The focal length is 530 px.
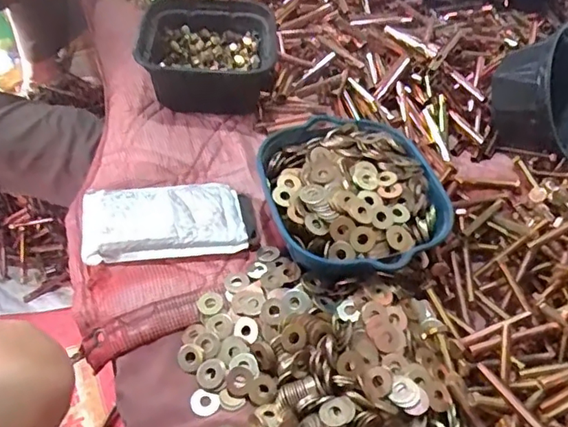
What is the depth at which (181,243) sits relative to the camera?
0.531m

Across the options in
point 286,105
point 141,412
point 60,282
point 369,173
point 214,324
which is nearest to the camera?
point 141,412

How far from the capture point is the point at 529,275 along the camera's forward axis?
568 millimetres

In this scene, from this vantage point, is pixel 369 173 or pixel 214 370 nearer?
pixel 214 370

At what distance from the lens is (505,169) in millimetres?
690

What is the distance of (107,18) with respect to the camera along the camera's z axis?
2.609 ft

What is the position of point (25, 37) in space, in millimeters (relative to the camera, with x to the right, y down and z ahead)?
(-541, -368, 1091)

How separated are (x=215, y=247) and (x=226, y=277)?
0.033 metres

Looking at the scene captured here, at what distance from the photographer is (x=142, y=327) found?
488 millimetres

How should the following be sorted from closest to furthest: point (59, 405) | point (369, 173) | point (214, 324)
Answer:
1. point (59, 405)
2. point (214, 324)
3. point (369, 173)

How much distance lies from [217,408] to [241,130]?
34.2 centimetres

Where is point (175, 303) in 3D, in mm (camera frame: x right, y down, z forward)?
(-104, 86, 506)

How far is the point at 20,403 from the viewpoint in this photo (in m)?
0.368

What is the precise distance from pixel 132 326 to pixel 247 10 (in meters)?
0.458

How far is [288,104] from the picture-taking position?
699 mm

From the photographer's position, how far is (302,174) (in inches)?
21.57

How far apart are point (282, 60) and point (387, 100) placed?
0.155 meters

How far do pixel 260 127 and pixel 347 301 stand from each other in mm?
275

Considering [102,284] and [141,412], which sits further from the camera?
[102,284]

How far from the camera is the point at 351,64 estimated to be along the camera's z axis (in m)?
0.737

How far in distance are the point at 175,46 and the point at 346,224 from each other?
0.371 meters

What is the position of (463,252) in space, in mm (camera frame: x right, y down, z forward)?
(192, 42, 572)

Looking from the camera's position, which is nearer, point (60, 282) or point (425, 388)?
point (425, 388)
